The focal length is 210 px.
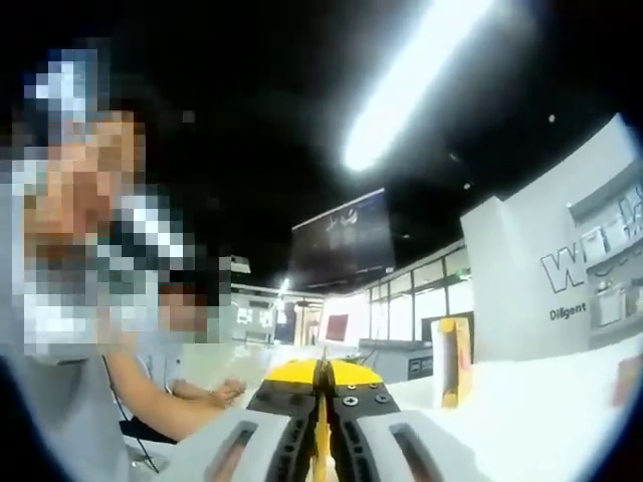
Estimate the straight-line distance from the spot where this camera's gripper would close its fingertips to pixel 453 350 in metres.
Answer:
0.488

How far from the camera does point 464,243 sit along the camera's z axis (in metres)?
3.101

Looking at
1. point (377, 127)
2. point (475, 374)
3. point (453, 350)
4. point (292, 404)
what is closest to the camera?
point (292, 404)

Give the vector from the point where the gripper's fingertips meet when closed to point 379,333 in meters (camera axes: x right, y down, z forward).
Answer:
(1.282, 1.697, 4.583)

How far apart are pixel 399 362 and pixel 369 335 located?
9.172 ft

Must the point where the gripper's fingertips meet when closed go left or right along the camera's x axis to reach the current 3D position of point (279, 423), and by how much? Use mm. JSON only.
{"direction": "left", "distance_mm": 26}

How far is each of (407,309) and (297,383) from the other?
4619 mm

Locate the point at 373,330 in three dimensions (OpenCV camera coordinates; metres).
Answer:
(1.159, 1.693, 4.789)

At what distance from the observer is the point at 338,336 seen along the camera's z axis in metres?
0.867

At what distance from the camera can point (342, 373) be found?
8.8cm

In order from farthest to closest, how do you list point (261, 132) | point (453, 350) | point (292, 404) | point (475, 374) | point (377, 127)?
point (261, 132) > point (377, 127) > point (475, 374) > point (453, 350) > point (292, 404)

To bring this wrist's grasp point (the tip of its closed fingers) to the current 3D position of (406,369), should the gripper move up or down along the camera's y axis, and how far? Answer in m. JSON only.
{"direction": "down", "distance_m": 1.112}

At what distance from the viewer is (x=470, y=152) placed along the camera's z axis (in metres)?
1.809

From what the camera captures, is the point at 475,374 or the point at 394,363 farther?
the point at 394,363

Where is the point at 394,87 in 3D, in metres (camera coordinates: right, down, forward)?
(0.531, -1.319, 1.147)

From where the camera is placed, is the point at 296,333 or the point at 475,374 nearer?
the point at 475,374

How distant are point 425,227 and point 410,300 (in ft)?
5.822

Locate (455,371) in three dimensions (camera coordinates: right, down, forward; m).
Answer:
(0.341, 0.289, 0.419)

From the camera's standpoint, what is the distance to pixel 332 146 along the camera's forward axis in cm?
199.5

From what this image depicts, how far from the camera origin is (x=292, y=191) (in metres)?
2.579

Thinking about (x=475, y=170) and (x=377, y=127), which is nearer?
(x=377, y=127)

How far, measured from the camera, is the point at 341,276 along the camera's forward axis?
2.890 ft

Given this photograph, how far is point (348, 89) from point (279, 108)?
2.168 ft

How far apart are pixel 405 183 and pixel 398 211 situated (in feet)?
1.746

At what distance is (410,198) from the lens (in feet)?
8.589

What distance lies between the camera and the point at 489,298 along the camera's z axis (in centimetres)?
219.6

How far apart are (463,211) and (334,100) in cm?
245.8
